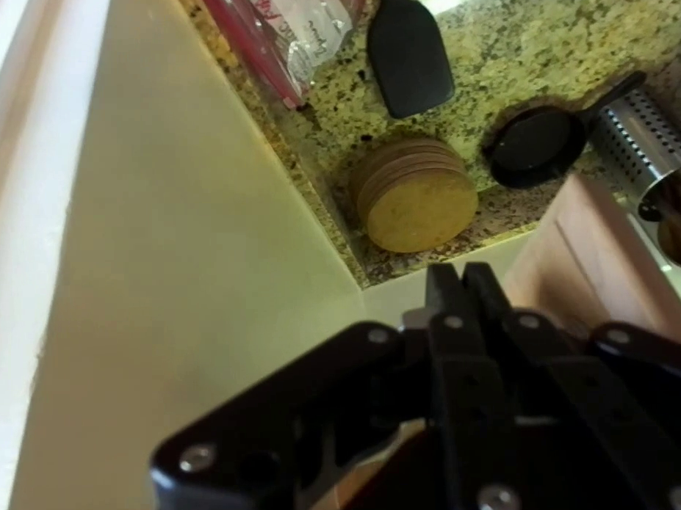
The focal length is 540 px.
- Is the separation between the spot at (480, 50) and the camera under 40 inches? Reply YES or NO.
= YES.
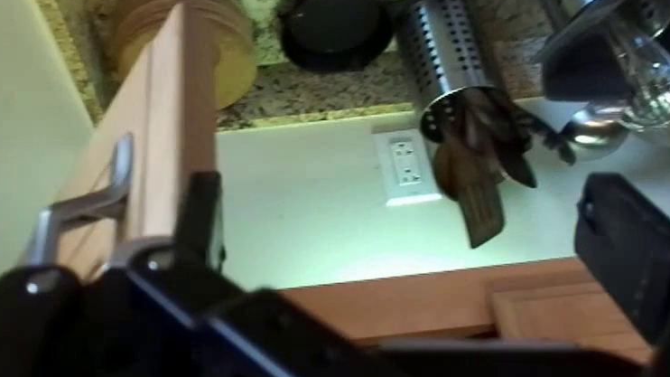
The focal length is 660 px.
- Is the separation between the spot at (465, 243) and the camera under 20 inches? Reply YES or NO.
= NO.
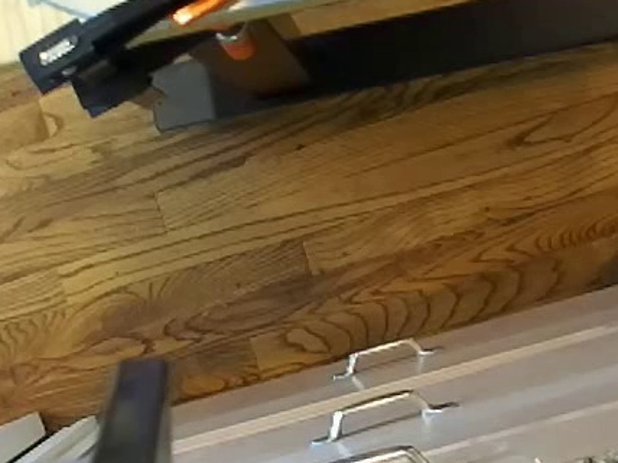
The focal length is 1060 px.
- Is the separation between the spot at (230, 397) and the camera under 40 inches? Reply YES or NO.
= NO.
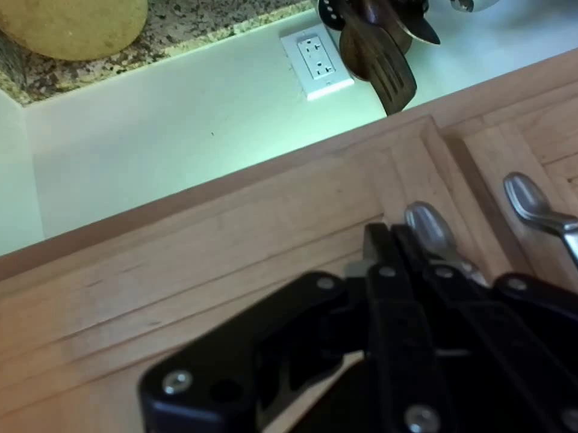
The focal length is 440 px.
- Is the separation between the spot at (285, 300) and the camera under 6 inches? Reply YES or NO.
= YES.
